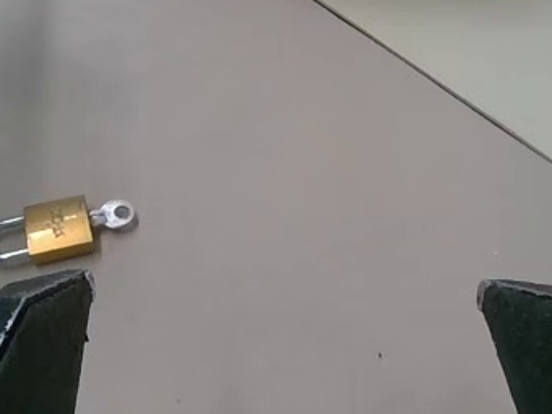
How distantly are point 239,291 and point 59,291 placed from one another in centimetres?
14.4

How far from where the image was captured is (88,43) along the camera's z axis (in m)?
0.314

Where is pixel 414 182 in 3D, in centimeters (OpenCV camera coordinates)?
(5.7, -1.0, 26.8)

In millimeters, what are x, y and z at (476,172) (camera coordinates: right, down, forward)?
(84, -14, 274)

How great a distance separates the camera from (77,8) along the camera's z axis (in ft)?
1.087

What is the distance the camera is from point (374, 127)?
0.944 ft

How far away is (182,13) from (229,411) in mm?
216

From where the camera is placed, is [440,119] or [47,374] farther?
[440,119]

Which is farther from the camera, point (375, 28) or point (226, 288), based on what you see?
point (375, 28)

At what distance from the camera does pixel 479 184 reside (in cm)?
27.0

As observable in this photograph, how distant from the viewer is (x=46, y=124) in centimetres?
27.6

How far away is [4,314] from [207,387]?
14.0 centimetres

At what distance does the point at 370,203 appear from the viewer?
258 millimetres

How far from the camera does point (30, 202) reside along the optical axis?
9.77 inches

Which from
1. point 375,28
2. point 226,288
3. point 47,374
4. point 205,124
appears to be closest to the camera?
point 47,374

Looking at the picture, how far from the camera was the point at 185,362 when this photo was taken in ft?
0.682

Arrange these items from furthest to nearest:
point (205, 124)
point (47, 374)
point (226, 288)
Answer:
point (205, 124), point (226, 288), point (47, 374)

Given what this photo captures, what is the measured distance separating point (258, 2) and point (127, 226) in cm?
16.0

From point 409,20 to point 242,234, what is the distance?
0.164m

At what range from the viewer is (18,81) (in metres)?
0.292

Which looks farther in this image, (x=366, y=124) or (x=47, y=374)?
(x=366, y=124)

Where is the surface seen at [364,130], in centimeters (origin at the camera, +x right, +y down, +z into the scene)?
(3.9, -3.4, 28.6)

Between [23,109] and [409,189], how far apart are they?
0.171 metres
